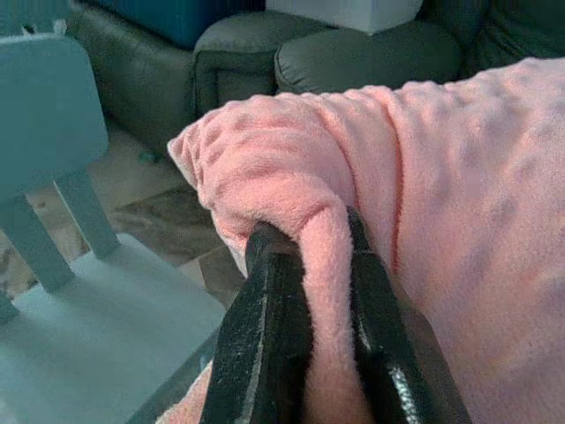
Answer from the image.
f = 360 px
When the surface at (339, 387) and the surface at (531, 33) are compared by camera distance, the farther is the surface at (531, 33).
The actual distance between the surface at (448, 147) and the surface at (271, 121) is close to 0.06 metres.
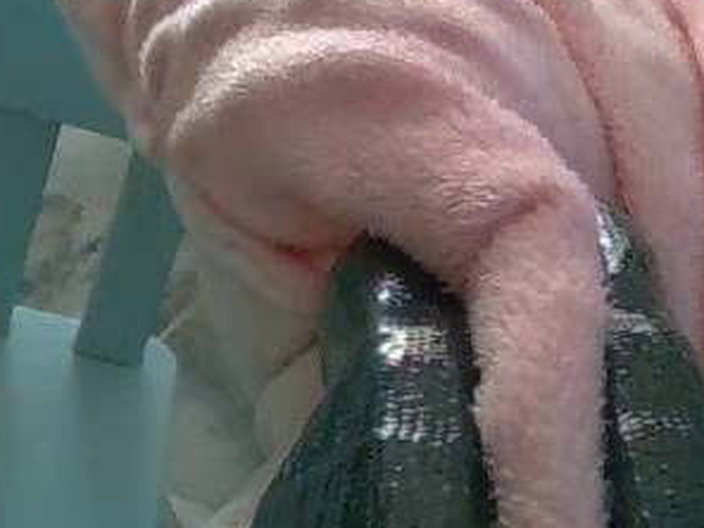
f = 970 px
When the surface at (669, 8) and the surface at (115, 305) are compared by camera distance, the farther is the surface at (115, 305).
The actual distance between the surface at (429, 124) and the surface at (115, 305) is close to 0.59 metres.
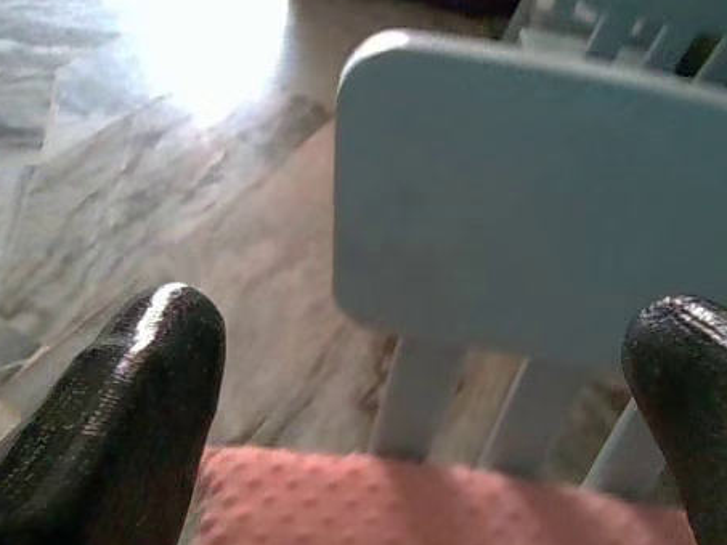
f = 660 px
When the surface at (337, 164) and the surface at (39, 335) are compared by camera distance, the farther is the surface at (39, 335).
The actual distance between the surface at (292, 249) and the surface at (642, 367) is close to 0.99 metres.
